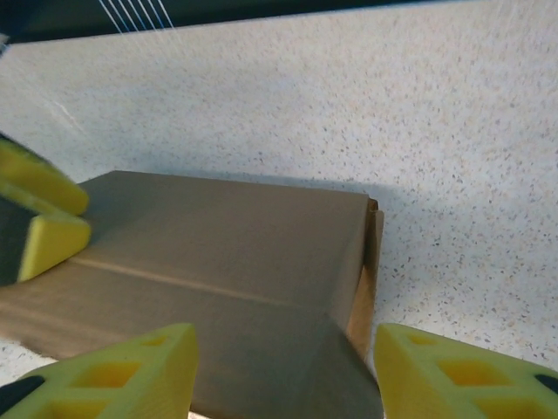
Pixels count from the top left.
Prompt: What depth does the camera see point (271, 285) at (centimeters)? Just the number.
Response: 15.6

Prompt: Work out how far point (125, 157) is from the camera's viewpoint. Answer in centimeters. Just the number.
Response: 44.1

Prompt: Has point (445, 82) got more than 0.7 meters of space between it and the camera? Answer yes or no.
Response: no

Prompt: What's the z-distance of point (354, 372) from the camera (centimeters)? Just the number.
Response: 12.9

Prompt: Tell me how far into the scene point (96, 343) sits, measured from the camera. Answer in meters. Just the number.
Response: 0.127

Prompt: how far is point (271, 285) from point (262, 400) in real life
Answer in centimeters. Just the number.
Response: 5.8

